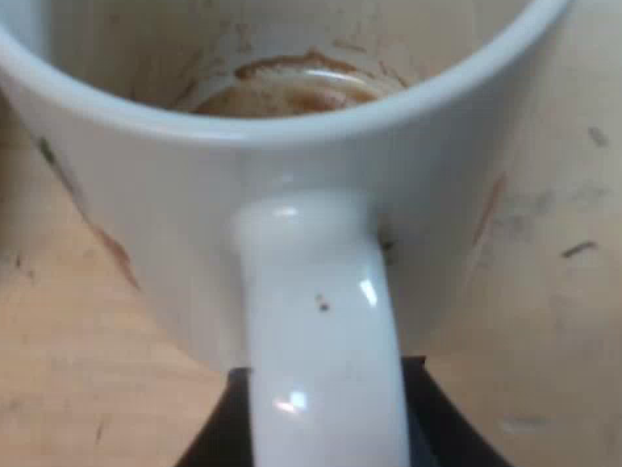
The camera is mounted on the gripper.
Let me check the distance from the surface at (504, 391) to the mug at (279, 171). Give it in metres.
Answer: Around 0.152 metres
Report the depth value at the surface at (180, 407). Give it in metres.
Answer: Around 0.218 metres
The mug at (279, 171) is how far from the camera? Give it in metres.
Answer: Around 0.086 metres
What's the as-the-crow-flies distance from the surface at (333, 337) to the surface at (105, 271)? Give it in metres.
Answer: Around 0.161 metres
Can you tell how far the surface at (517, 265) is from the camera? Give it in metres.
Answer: Around 0.230 metres
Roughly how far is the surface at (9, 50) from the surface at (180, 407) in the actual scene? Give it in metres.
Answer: Around 0.146 metres
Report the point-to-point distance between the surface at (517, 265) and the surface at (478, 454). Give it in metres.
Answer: Around 0.153 metres
